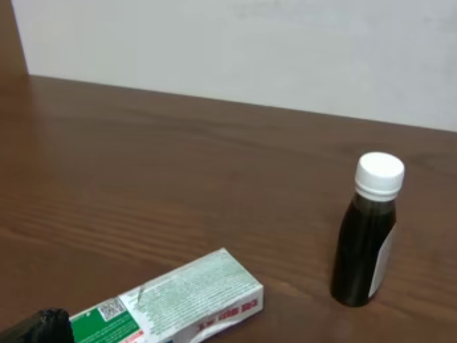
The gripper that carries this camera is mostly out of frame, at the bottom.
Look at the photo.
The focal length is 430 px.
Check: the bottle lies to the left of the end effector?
No
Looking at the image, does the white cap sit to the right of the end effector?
Yes
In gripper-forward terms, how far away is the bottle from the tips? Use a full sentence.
Along where the gripper points, the separation between its tips and the bottle is 0.170 m.
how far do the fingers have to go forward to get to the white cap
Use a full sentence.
The approach depth from the fingertips to the white cap is about 0.177 m.
